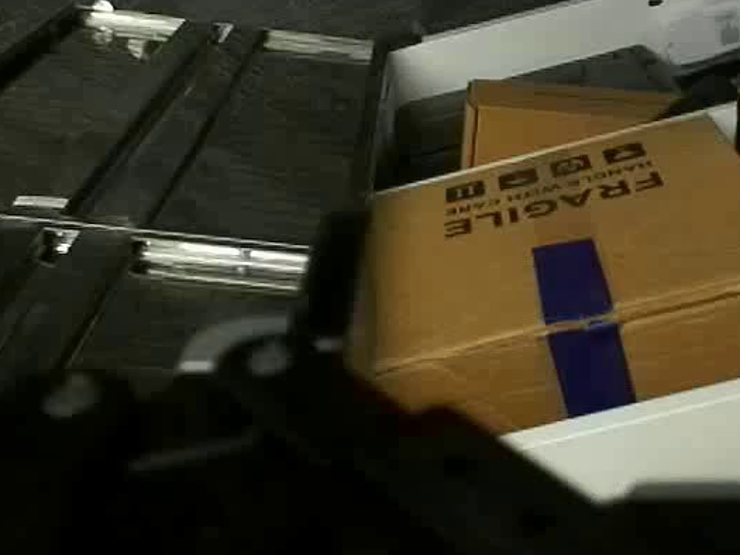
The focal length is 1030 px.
Tell me by how much the point at (257, 54) is farther from the camera than the point at (92, 255).
1. 35.2 in 2. 20.5 in
-> 2
Tell me by how much the point at (605, 209) is farther from the camera than the point at (701, 402).
1. 9.5 in 2. 5.0 in
-> 1
Tell me by how much the point at (625, 11) is farther from the camera than the point at (677, 209).
1. 21.4 in 2. 11.5 in 3. 6.2 in
-> 1
The taped carton at (603, 258) is less than 20 in from camera, true?
1. No 2. Yes
-> 1
Depth estimate for the point at (468, 373), please.
1. 43.0 in 2. 28.9 in 3. 64.1 in 4. 95.5 in
-> 2
